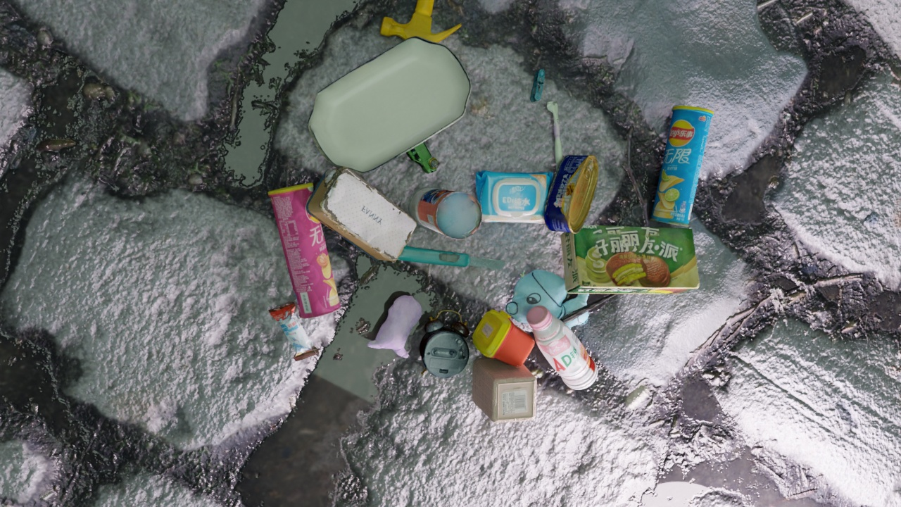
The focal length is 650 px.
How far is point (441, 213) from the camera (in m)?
0.973
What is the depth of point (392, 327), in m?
1.091
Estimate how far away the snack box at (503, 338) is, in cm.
113.3
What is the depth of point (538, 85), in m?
1.110
